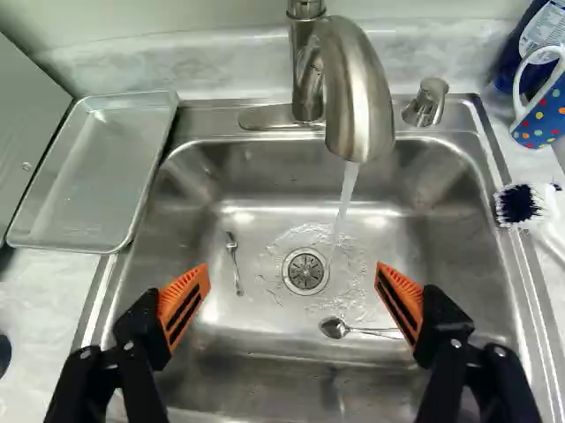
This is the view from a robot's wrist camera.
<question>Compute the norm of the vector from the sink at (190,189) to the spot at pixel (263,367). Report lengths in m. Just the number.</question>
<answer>0.379</answer>
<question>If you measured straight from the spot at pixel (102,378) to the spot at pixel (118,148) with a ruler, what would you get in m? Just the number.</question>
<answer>0.415</answer>
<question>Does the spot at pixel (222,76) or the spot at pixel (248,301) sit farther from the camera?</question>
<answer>spot at pixel (248,301)</answer>
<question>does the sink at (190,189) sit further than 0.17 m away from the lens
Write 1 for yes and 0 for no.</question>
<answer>1</answer>
